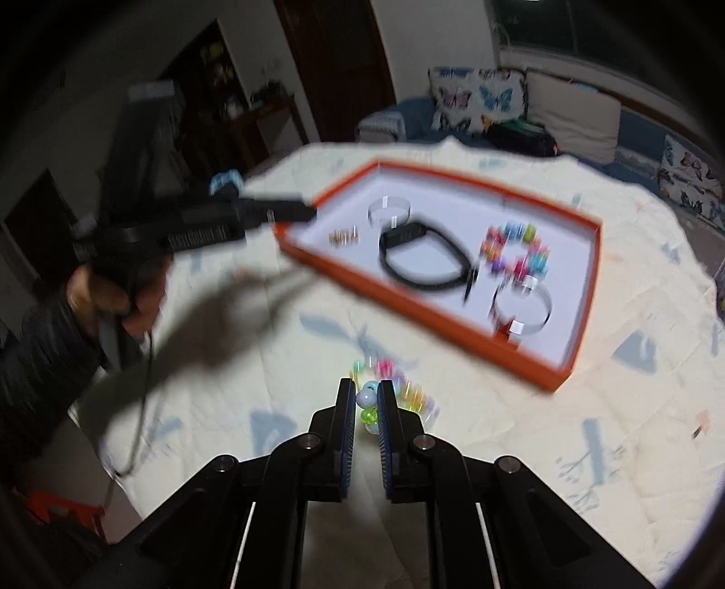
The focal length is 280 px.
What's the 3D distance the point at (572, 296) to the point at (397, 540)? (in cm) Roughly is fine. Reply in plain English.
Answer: Straight-line distance, the point at (572, 296) to the point at (397, 540): 22 cm.
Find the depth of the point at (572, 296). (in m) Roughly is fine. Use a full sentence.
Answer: The distance from the camera to the point at (572, 296) is 0.19 m.
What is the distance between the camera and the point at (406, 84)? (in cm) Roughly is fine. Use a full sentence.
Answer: In camera coordinates, the point at (406, 84) has a depth of 154 cm.
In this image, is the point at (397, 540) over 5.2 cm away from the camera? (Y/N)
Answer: Y
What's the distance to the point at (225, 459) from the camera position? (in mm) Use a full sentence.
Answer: The camera sees the point at (225, 459) at a depth of 67 mm.
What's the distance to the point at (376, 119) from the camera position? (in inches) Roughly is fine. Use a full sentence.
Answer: The point at (376, 119) lies at roughly 47 in from the camera.
